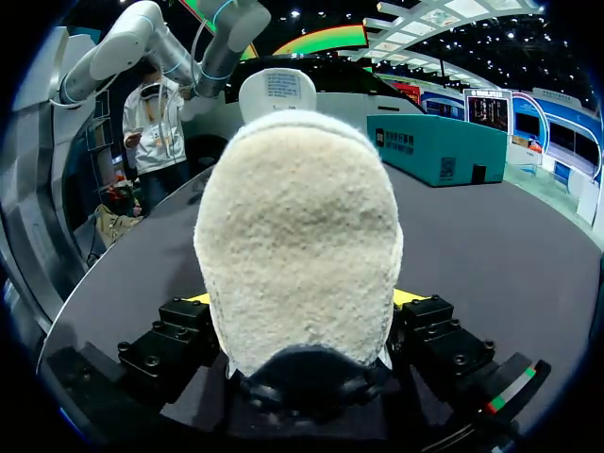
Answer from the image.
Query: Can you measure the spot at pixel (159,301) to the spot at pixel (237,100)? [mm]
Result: 2650 mm
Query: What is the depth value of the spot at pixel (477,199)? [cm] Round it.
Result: 27 cm
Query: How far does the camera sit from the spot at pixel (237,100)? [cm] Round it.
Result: 214 cm
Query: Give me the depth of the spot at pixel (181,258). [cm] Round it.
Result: 20 cm
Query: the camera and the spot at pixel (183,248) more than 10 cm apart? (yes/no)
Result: Yes
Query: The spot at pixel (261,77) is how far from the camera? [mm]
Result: 131 mm
